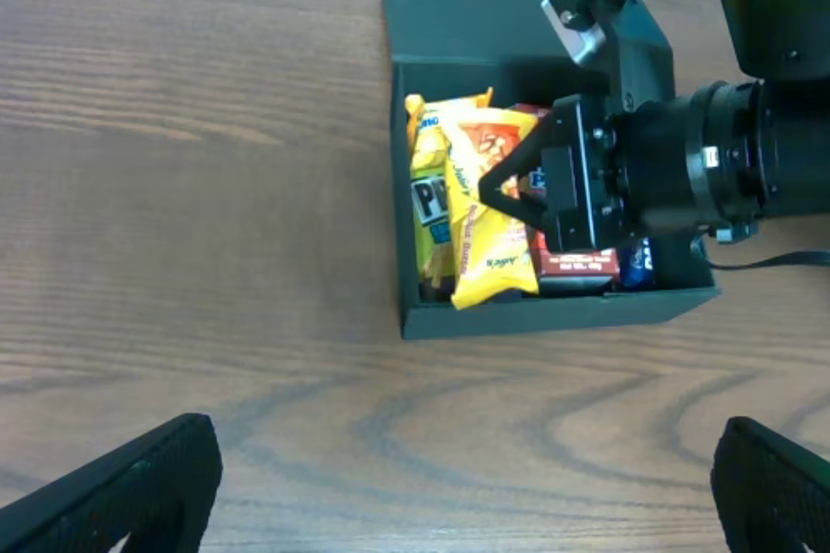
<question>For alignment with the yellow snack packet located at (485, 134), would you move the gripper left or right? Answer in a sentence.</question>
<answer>To line up with the yellow snack packet located at (485, 134), the gripper must shift right.</answer>
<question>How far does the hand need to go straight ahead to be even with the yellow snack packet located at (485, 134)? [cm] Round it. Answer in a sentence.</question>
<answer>In the pointing direction, the distance still to close between the jaws and the yellow snack packet located at (485, 134) is 31 centimetres.</answer>
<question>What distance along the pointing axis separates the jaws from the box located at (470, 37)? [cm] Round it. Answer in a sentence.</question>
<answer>Measured along the approach axis, the fingertips are short of the box located at (470, 37) by 37 centimetres.</answer>
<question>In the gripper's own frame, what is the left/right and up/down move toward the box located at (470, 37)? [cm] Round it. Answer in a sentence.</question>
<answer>The sideways and vertical offset from the gripper's axis to the box located at (470, 37) is 1 centimetre to the right and 4 centimetres up.</answer>
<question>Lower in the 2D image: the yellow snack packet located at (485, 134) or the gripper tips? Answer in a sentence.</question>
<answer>The gripper tips are lower in the 2D image.</answer>
